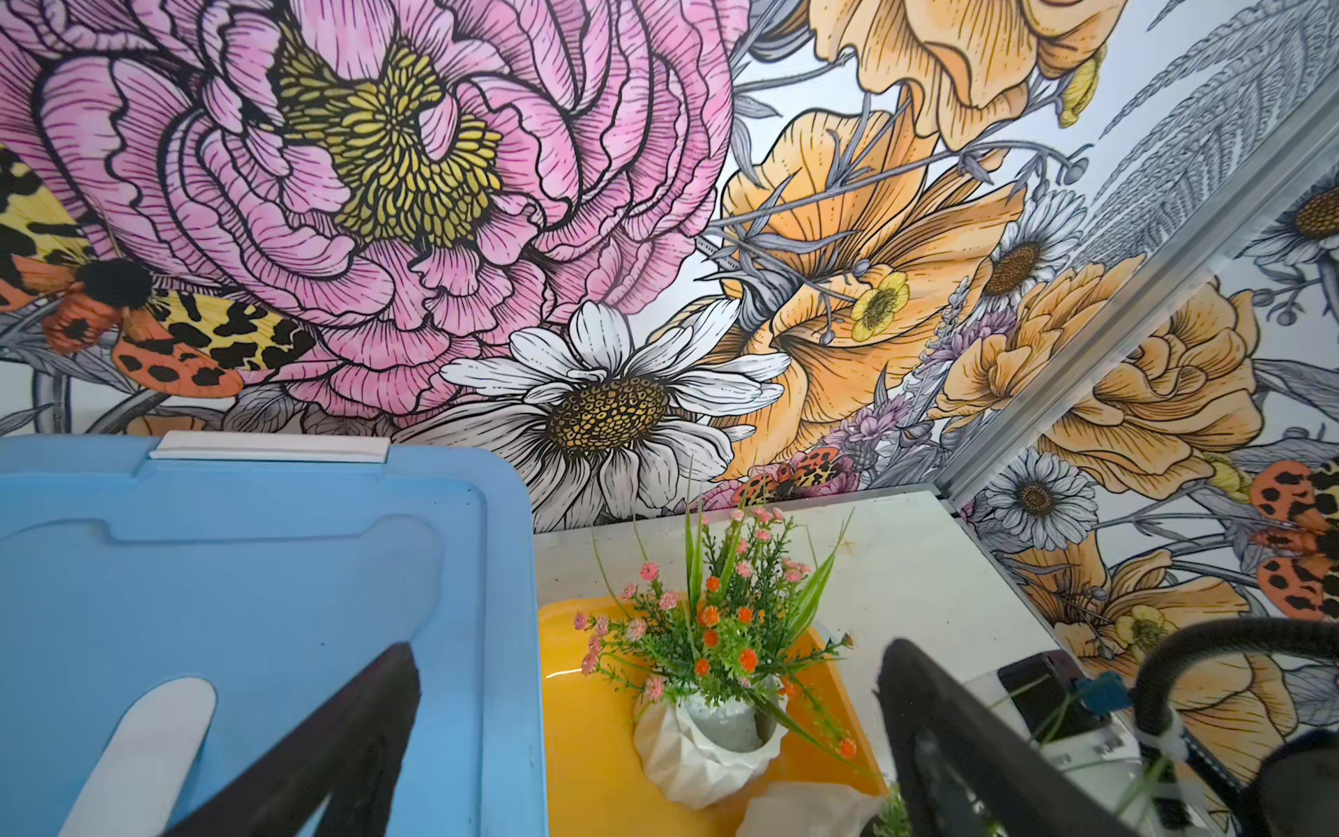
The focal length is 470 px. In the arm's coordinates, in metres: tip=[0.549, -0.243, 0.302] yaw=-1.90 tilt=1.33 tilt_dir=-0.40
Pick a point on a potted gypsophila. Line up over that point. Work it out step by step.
Potted gypsophila: at (699, 646)
Going straight down, the gripper lands at: (564, 805)
Gap right in the image ≈ 0.082 m
Gap up in the image ≈ 0.089 m
Image right, in the arm's axes = (cos(yaw), sin(yaw)) = (cos(-1.90), sin(-1.90)) = (-0.323, -0.946)
Image up, in the arm's axes = (-sin(yaw), cos(yaw)) = (0.946, -0.323)
Move = gap right · image right + gap up · image up = 0.082 · (-0.323, -0.946) + 0.089 · (0.946, -0.323) = (0.058, -0.106) m
Goal = tip + move = (0.549, -0.243) + (0.058, -0.106) = (0.607, -0.349) m
Length of the move = √(0.058² + (-0.106)²) = 0.121 m
Already lined up (within 0.02 m)? 0.121 ≥ 0.02, so no
